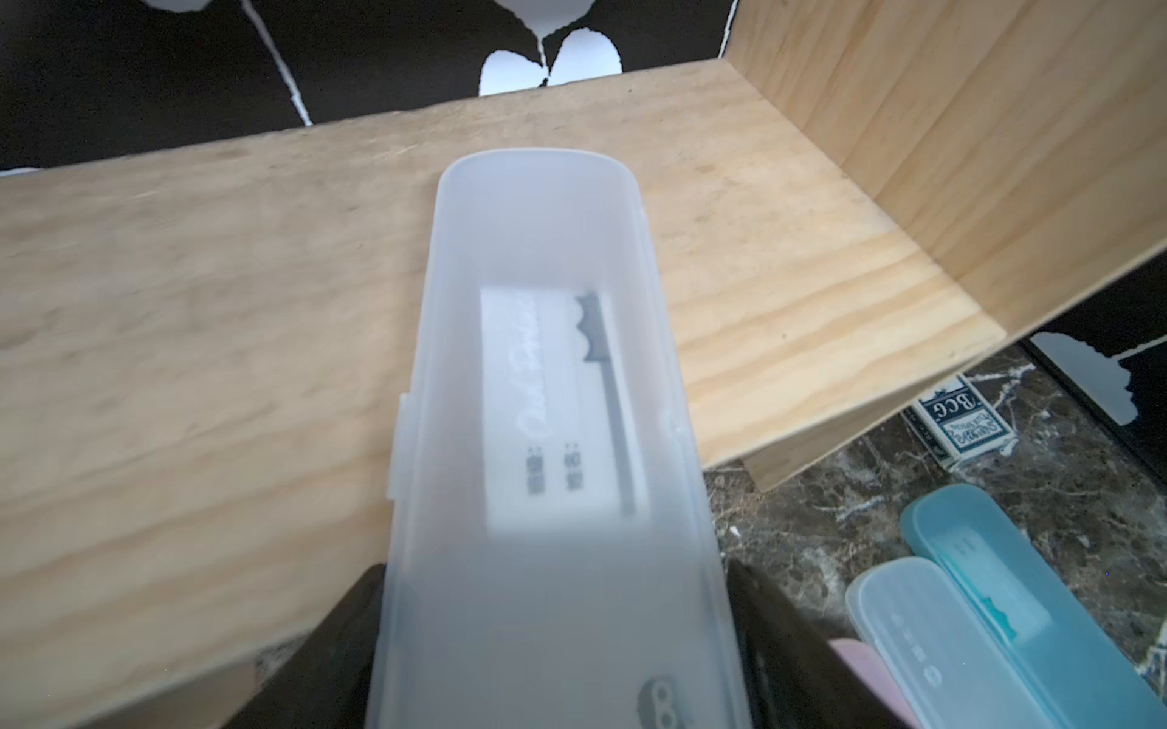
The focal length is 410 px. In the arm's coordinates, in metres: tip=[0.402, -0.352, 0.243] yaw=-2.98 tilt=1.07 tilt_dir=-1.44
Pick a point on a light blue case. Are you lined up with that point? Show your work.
Light blue case: pixel (958, 530)
Where the gripper would land if it went straight down: (571, 590)
Offset right in the image: about 0.298 m
Offset up in the image: about 0.059 m
Image right, in the arm's axes = (cos(yaw), sin(yaw)) = (cos(-2.98), sin(-2.98)) = (-0.987, -0.161)
Image up, in the arm's axes = (-sin(yaw), cos(yaw)) = (0.161, -0.987)
Move = offset right * image right + offset up * image up = 0.298 * (-0.987, -0.161) + 0.059 * (0.161, -0.987) = (-0.285, -0.106) m
New position = tip + move = (0.402, -0.352) + (-0.285, -0.106) = (0.117, -0.458) m
Length of the move = sqrt((-0.285)^2 + (-0.106)^2) = 0.304 m
Lined up (within 0.02 m)? 0.304 >= 0.02, so no
